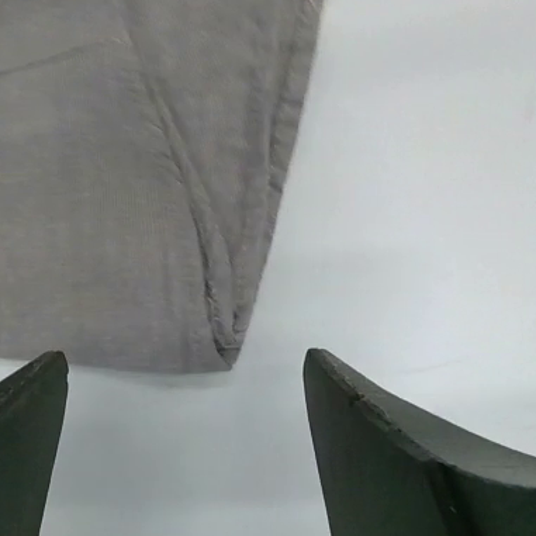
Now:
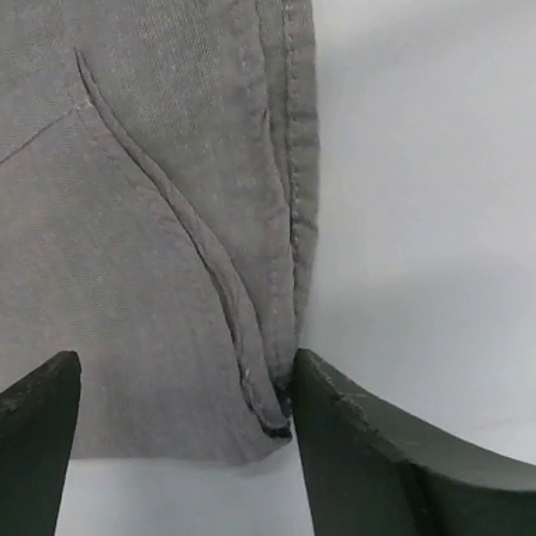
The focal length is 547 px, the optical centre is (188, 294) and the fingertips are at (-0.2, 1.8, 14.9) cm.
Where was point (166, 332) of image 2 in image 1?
[137, 252]
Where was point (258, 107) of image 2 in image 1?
[262, 86]
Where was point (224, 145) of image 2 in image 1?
[224, 108]
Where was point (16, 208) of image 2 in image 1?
[23, 112]
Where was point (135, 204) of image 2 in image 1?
[139, 136]
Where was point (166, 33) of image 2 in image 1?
[206, 4]
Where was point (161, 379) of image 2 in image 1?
[123, 291]
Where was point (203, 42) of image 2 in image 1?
[232, 22]
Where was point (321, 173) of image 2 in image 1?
[294, 151]
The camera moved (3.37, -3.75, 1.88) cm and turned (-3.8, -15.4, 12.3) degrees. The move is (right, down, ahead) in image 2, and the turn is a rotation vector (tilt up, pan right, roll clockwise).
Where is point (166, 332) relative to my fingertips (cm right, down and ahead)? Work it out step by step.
In image 1: (137, 252)
Lens distortion: small
Without the rotation = (137, 252) rotated by (3.8, 15.4, -12.3) degrees = (272, 211)
Shift in y = 211 - 332 = -121 px
Pixels from centre = 211 - 294 = -83 px
Depth = (focal length * move down - pixels from centre * move ahead) / shift = (547 * (-3.75) - (-83) * 1.88) / (-121) = (-2051.25 - (-156.04)) / (-121) = -1895.21 / (-121) = 15.7 cm
Right of the camera = (x - centre x) * depth / focal length = (166 - 188) * 15.7 / 547 = -0.6 cm
Down from the camera = (y - centre y) * depth / focal length = (332 - 294) * 15.7 / 547 = 1.1 cm
Offset = (right, down, depth) - fingertips = (-0.6, 1.1, 15.7) - (-0.2, 1.8, 14.9) = (-0.4, -0.7, 0.8) cm
Between the fingers? maybe
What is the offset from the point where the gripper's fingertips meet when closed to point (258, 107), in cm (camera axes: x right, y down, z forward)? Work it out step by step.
In image 1: (262, 86)
Lens distortion: small
Without the rotation = (262, 86) rotated by (3.8, 15.4, -12.3) degrees = (368, -1)
Shift in x = 368 - 258 = 110 px
Pixels from centre = 368 - 188 = 180 px
Depth = (focal length * move right - pixels from centre * move ahead) / shift = (547 * 3.37 - 180 * 1.88) / 110 = (1843.39 - 338.4) / 110 = 1504.99 / 110 = 13.7 cm
Right of the camera = (x - centre x) * depth / focal length = (258 - 188) * 13.7 / 547 = 1.8 cm
Down from the camera = (y - centre y) * depth / focal length = (107 - 294) * 13.7 / 547 = -4.7 cm
Offset = (right, down, depth) - fingertips = (1.8, -4.7, 13.7) - (-0.2, 1.8, 14.9) = (2.0, -6.5, -1.2) cm
Between the fingers? no
